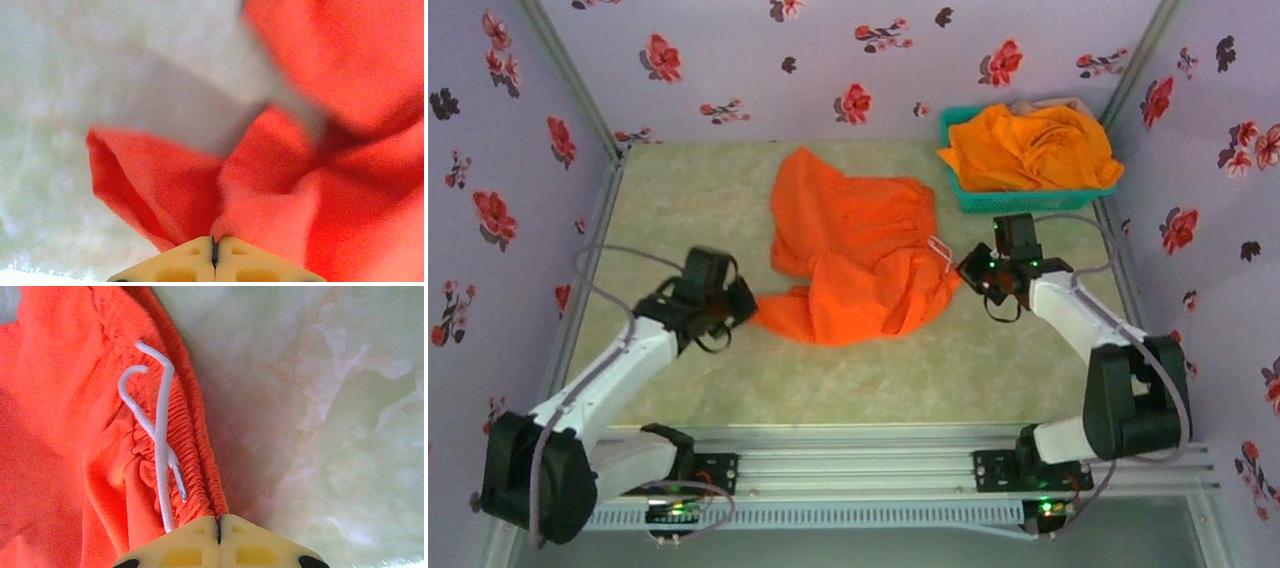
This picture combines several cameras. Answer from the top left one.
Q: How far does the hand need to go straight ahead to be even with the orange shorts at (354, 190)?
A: roughly 3.2 in
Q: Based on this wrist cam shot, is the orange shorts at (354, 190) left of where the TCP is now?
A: no
